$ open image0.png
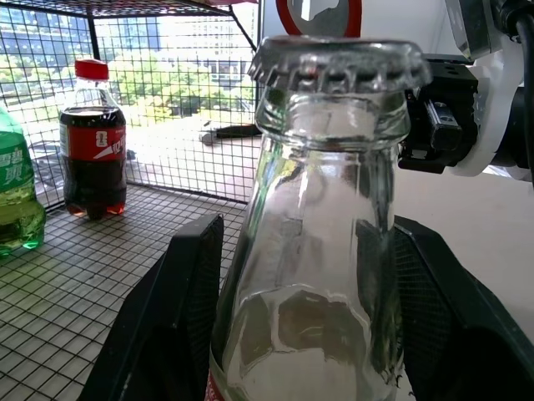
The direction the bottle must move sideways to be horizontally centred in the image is right.
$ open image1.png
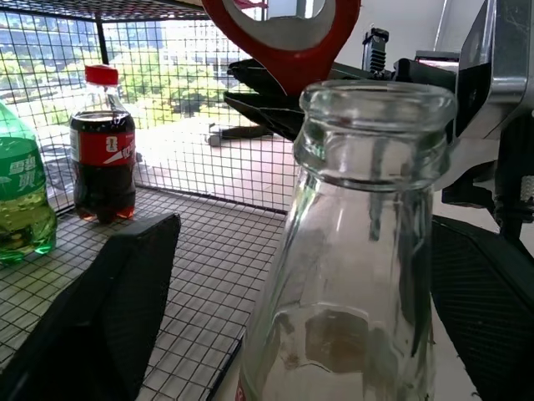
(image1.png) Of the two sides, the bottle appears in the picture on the left.
